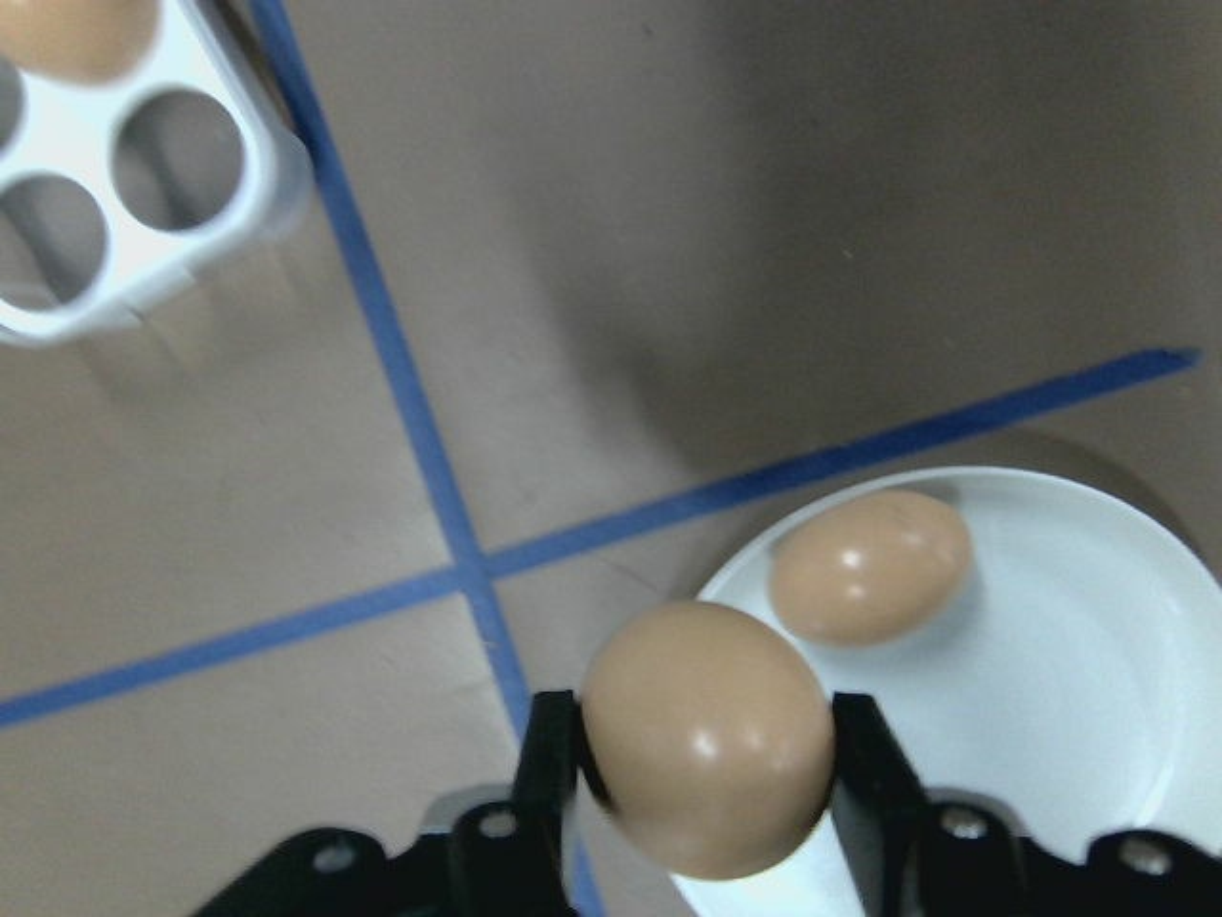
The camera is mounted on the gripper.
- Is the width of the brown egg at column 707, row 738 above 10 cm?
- no
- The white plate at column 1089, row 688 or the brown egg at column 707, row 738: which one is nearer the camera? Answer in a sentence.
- The brown egg is closer to the camera.
